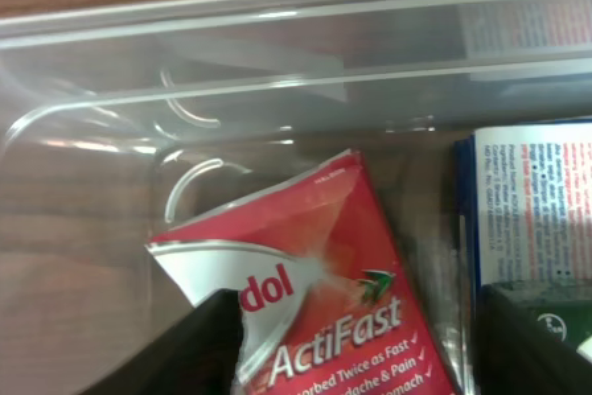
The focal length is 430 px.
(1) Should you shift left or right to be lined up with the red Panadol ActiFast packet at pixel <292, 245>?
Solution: That's left.
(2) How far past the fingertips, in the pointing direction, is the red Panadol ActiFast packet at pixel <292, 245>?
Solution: Roughly 2.6 cm.
